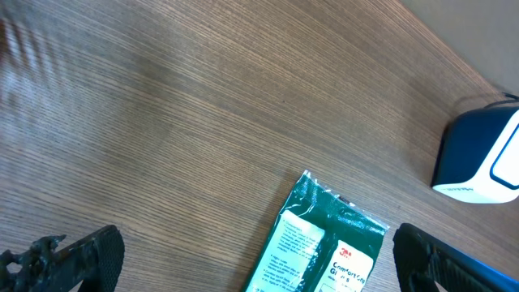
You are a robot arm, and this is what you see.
Horizontally, the scanner seen at [482, 158] is offset from the gripper to the right.
Relative to the jaws and in their own frame, the green package seen at [325, 242] is 7.0cm to the right, 14.0cm down and 13.4cm forward.
In the pointing direction, the distance still to close between the jaws and the scanner seen at [482, 158] is 20.0cm.
